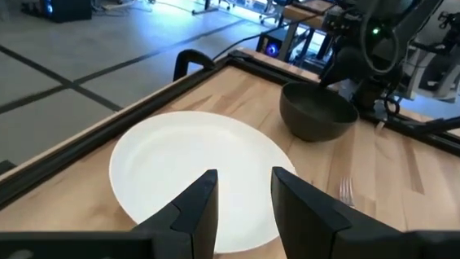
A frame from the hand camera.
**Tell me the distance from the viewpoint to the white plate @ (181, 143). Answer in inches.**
16.1

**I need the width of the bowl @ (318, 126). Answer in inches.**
5.6

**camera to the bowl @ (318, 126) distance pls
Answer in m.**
0.448

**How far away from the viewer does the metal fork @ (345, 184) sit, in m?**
0.428

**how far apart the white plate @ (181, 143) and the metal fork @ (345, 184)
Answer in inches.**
10.8

